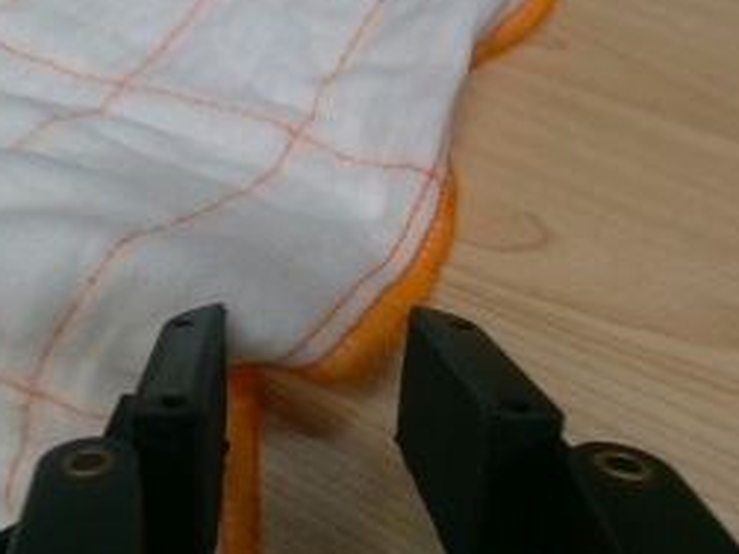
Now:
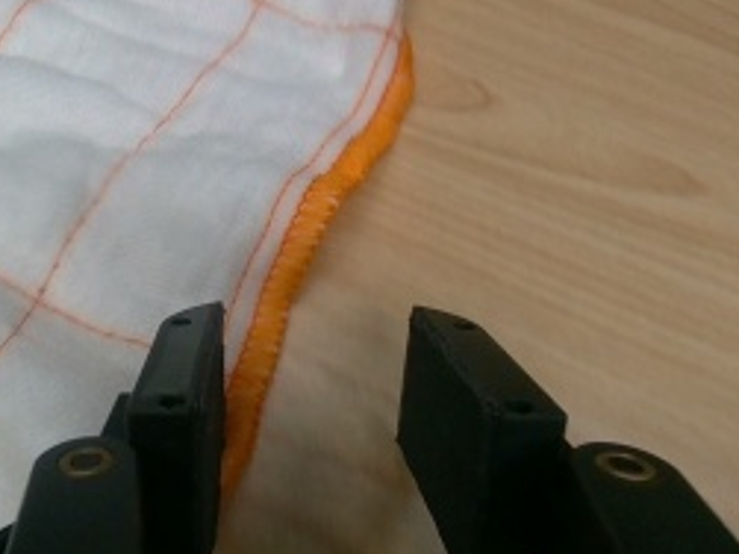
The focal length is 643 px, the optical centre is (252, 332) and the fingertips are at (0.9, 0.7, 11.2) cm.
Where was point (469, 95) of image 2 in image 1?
[524, 232]
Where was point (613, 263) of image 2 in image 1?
[688, 438]
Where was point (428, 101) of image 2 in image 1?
[476, 240]
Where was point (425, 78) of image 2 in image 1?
[473, 211]
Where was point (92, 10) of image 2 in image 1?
[119, 132]
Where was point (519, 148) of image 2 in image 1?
[579, 296]
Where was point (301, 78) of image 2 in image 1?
[336, 215]
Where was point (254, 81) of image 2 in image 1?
[285, 212]
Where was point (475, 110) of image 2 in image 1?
[530, 250]
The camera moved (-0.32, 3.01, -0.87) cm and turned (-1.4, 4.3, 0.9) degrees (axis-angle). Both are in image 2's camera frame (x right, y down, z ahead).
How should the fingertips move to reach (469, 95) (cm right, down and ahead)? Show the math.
Match in image 1: (524, 232)
Lens distortion: small
Without the rotation = (524, 232) rotated by (1.4, -4.3, -0.9) degrees = (468, 215)
Disparity in y = 215 - 95 = 120 px
Pixels from centre = 215 - 332 = -117 px
Depth = (focal length · move down - pixels from centre · move ahead) / disparity = (643 · 3.01 - (-117) · (-0.87)) / 120 = (1935.43 - 101.79) / 120 = 1833.64 / 120 = 15.3 cm
Right of the camera = (x - centre x) · depth / focal length = (469 - 252) · 15.3 / 643 = 5.2 cm
Down from the camera = (y - centre y) · depth / focal length = (95 - 332) · 15.3 / 643 = -5.6 cm
From the fingertips = (right, down, depth) - fingertips = (5.2, -5.6, 15.3) - (0.9, 0.7, 11.2) = (4.3, -6.3, 4.1) cm
Is that point where the fingertips would close? no
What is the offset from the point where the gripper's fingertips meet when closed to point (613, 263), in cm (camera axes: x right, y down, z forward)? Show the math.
Match in image 1: (688, 438)
Lens distortion: small
Without the rotation = (688, 438) rotated by (1.4, -4.3, -0.9) degrees = (621, 411)
Disparity in y = 411 - 263 = 148 px
Pixels from centre = 411 - 332 = 79 px
Depth = (focal length · move down - pixels from centre · move ahead) / disparity = (643 · 3.01 - 79 · (-0.87)) / 148 = (1935.43 - (-68.73)) / 148 = 2004.16 / 148 = 13.5 cm
Right of the camera = (x - centre x) · depth / focal length = (613 - 252) · 13.5 / 643 = 7.6 cm
Down from the camera = (y - centre y) · depth / focal length = (263 - 332) · 13.5 / 643 = -1.4 cm
From the fingertips = (right, down, depth) - fingertips = (7.6, -1.4, 13.5) - (0.9, 0.7, 11.2) = (6.7, -2.1, 2.3) cm
Is that point where the fingertips would close? no
